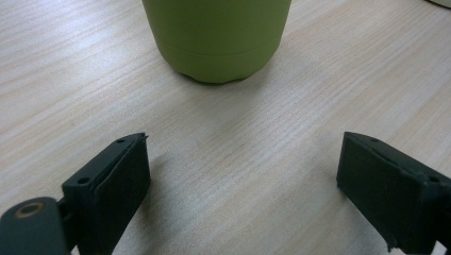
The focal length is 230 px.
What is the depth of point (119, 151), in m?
0.07
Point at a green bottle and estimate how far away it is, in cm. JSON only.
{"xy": [218, 35], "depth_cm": 9.5}
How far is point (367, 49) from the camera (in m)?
0.14
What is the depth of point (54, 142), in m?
0.11
